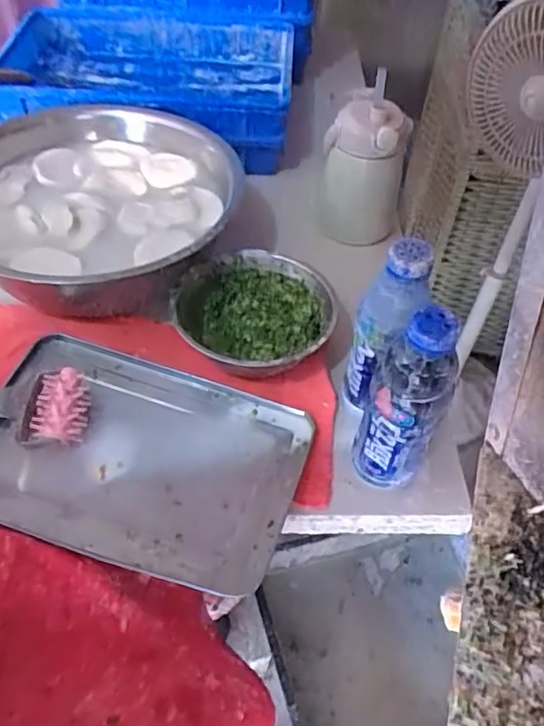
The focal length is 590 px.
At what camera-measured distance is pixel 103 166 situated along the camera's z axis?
869 millimetres

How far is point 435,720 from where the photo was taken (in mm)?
706

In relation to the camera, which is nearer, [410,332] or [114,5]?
[410,332]

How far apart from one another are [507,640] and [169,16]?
1.155m

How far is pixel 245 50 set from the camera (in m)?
1.123

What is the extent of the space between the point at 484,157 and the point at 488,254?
238 millimetres

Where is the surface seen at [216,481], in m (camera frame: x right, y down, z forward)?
(-0.058, 0.123, 0.602)

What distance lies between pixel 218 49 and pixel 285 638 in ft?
3.347

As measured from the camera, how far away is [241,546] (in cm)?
54.7

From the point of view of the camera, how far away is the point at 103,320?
0.748 m

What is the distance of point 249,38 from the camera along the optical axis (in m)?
1.119

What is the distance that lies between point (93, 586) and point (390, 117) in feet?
2.132

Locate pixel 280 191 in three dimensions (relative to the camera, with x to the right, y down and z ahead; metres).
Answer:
(0.013, -0.271, 0.964)

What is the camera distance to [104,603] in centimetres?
52.3

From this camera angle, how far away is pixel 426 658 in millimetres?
756

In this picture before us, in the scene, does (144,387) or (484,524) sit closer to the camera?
(484,524)

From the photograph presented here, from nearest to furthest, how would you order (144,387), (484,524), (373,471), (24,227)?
(484,524), (373,471), (144,387), (24,227)

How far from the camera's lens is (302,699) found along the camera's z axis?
2.342 feet

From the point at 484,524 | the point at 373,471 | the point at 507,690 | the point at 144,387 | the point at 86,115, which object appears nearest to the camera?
the point at 507,690

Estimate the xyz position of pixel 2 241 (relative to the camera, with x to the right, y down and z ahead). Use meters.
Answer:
(-0.342, -0.152, 0.756)

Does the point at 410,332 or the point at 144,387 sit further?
the point at 144,387

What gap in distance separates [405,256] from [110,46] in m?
0.897

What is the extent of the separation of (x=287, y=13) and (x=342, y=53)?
0.183 m
